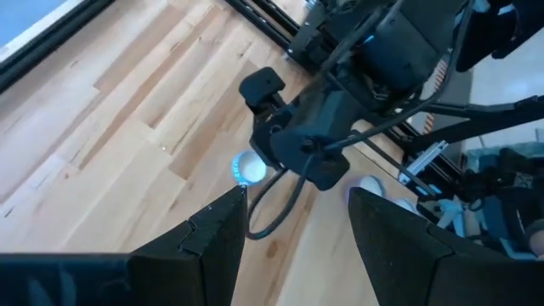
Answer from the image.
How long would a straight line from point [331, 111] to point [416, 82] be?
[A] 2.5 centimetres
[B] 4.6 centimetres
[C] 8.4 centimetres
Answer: [C] 8.4 centimetres
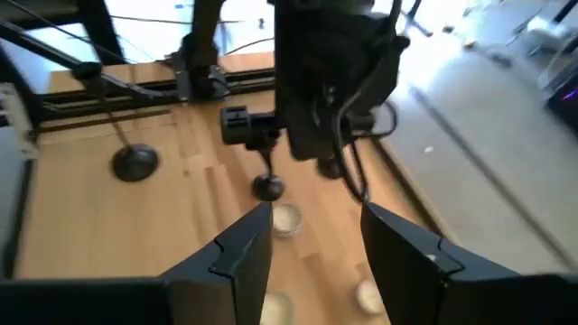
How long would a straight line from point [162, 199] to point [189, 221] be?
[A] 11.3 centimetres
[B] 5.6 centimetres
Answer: [B] 5.6 centimetres
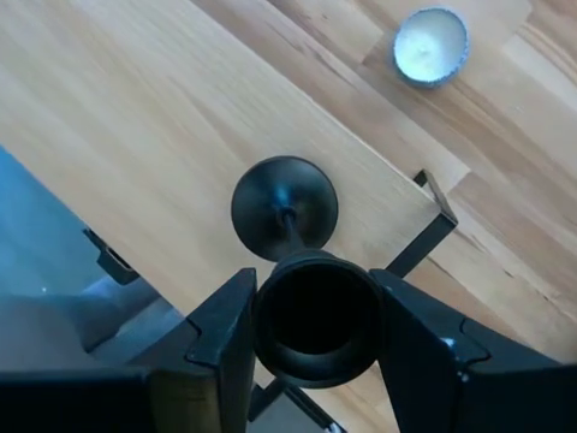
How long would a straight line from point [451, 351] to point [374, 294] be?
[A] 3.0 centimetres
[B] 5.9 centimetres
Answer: [A] 3.0 centimetres
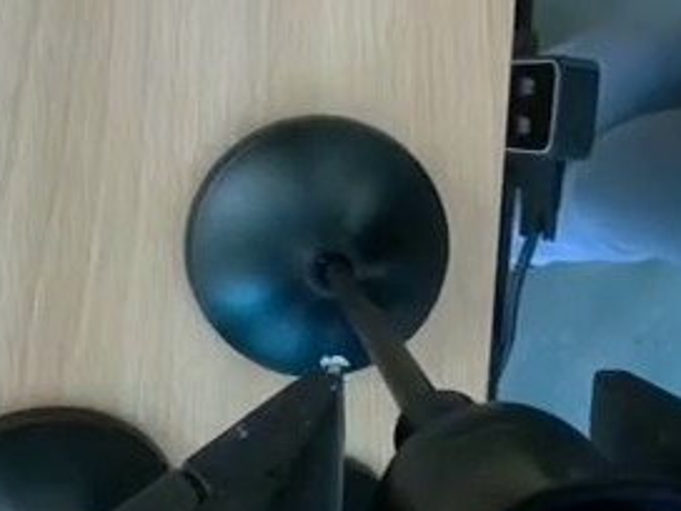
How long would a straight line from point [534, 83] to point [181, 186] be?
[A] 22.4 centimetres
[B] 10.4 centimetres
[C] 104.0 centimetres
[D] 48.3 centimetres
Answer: [A] 22.4 centimetres
